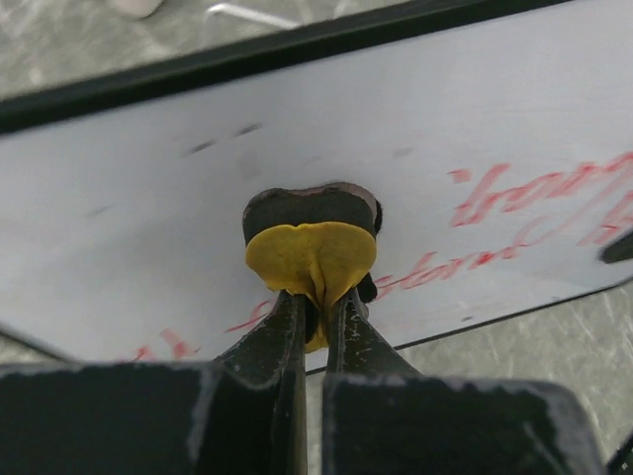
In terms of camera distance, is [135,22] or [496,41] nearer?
[496,41]

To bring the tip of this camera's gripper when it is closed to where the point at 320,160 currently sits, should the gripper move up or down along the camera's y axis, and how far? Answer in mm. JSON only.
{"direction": "up", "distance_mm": 39}

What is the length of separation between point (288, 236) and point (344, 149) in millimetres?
28

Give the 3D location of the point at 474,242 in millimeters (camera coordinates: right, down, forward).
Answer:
(64, 2, 169)

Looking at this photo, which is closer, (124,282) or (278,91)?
(278,91)

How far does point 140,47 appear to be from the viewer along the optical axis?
314 millimetres

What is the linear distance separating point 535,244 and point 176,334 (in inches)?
6.28

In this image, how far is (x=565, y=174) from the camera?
0.14 m

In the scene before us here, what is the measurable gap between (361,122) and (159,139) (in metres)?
0.05

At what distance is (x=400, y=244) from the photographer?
6.29 inches

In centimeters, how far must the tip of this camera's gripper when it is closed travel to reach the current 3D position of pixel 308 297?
3.0

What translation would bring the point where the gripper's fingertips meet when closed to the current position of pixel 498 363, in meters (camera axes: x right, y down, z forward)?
(0.140, 0.082, 0.178)

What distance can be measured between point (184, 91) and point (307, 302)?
0.199 ft

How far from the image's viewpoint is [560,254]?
0.19 metres

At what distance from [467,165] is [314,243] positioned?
5.4 centimetres

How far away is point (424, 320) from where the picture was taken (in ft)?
0.74

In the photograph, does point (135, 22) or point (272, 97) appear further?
point (135, 22)

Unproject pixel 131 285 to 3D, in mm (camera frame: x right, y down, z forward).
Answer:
(-62, 16, 149)

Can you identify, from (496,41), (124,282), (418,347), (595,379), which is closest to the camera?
(496,41)

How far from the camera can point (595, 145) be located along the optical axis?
12.9 centimetres

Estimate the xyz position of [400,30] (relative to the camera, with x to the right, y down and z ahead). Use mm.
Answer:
(18, -44, 90)

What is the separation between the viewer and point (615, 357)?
36.2cm

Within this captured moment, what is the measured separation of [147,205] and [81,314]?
0.201 ft

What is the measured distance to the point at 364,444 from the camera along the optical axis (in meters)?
0.03

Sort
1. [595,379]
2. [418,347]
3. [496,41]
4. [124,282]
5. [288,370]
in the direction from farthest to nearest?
[595,379] > [418,347] > [124,282] > [496,41] > [288,370]

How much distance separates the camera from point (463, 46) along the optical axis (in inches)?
3.74

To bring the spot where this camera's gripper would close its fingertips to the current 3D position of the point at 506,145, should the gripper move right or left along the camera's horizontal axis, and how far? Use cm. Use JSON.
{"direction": "right", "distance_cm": 5.2}
